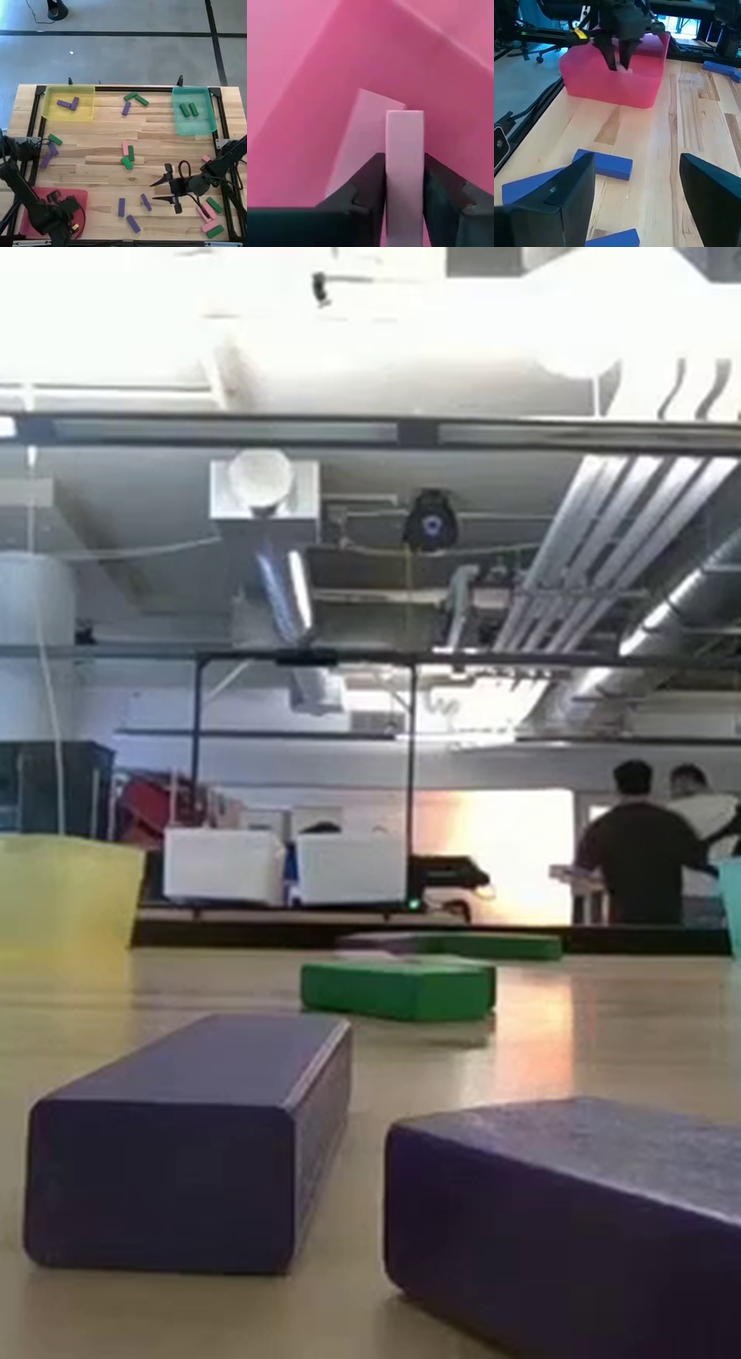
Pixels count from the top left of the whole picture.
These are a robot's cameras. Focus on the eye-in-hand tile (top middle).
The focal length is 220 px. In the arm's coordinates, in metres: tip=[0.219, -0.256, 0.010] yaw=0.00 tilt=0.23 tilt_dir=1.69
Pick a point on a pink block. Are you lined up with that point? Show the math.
Pink block: pixel (405, 158)
Where the gripper would land: (402, 164)
Gap right in the picture ≈ -0.001 m
Gap up in the picture ≈ 0.010 m
Picture right, in the arm's axes = (cos(yaw), sin(yaw)) = (cos(0.00), sin(0.00)) = (1.000, 0.000)
Picture up, in the arm's axes = (-sin(yaw), cos(yaw)) = (0.000, 1.000)
Move = gap right · picture right + gap up · picture up = -0.001 · (1.000, 0.000) + 0.010 · (0.000, 1.000) = (-0.001, 0.010) m
Target = tip + move = (0.219, -0.256) + (-0.001, 0.010) = (0.218, -0.246) m
Distance to move = √((-0.001)² + 0.010²) = 0.010 m
Lined up (within 0.02 m)? 0.010 < 0.02, so yes
